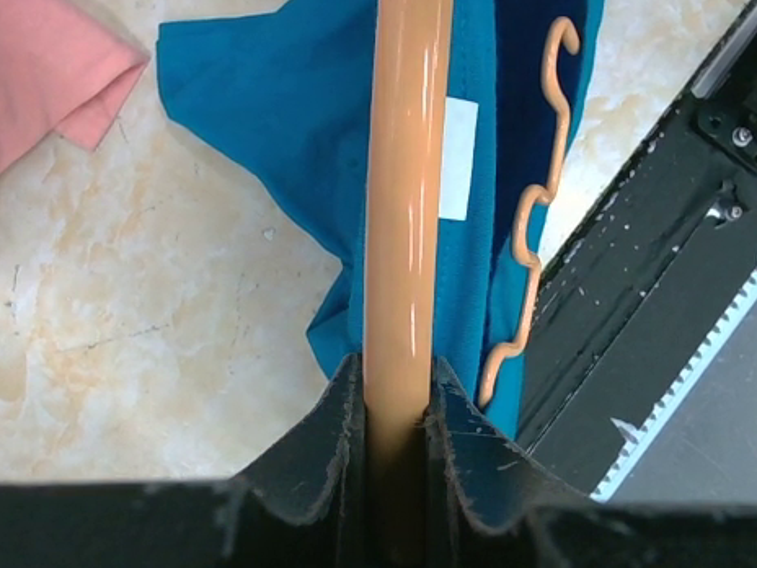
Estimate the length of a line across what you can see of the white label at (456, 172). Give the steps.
Actual size ≈ 2.5 cm
Edge pixels: (453, 219), (462, 101)
Apparent size = √((462 - 453)² + (219 - 101)²) = 118 px
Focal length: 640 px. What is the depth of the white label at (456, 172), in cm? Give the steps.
Depth = focal length × actual size / apparent size = 640 × 2.5 / 118 = 13.6 cm
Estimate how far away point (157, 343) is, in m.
0.43
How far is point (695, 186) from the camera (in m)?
0.45
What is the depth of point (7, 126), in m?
0.41
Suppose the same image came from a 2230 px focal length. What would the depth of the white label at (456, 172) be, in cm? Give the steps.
Depth = focal length × actual size / apparent size = 2230 × 2.5 / 118 = 47.2 cm
